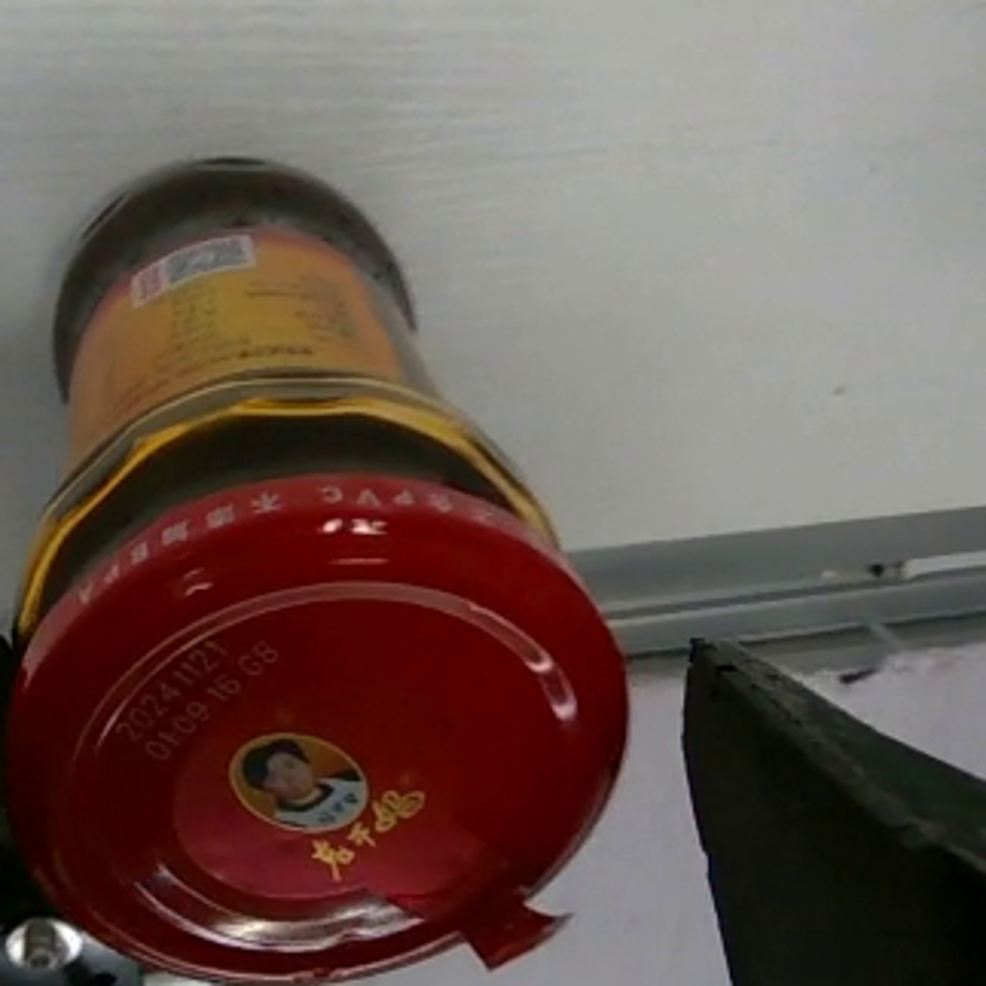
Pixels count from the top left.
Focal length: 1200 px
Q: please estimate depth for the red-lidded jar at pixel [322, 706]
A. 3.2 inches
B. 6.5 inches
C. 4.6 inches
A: C
